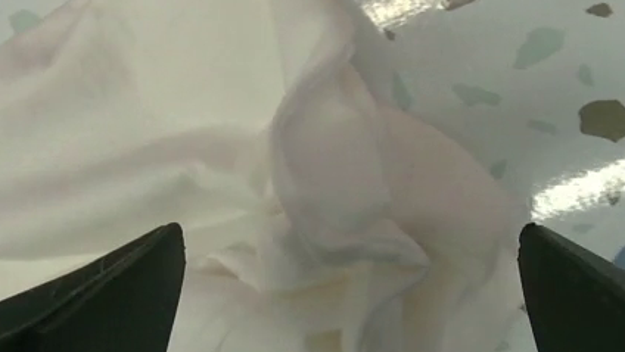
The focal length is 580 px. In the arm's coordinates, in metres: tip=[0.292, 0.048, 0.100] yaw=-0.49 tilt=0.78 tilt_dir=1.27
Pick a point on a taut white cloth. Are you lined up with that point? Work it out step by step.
Taut white cloth: at (190, 94)
Spot straight below the gripper: (372, 214)
Offset right in the picture ≈ -0.073 m
Offset up in the picture ≈ 0.038 m
Picture right, in the arm's axes = (cos(yaw), sin(yaw)) = (cos(-0.49), sin(-0.49)) = (0.882, -0.471)
Picture up, in the arm's axes = (-sin(yaw), cos(yaw)) = (0.471, 0.882)
Move = offset right × picture right + offset up × picture up = -0.073 × (0.882, -0.471) + 0.038 × (0.471, 0.882) = (-0.046, 0.068) m
Goal = tip + move = (0.292, 0.048) + (-0.046, 0.068) = (0.246, 0.116) m
Distance to move = √((-0.046)² + 0.068²) = 0.082 m
Lined up (within 0.02 m)? 0.082 ≥ 0.02, so no
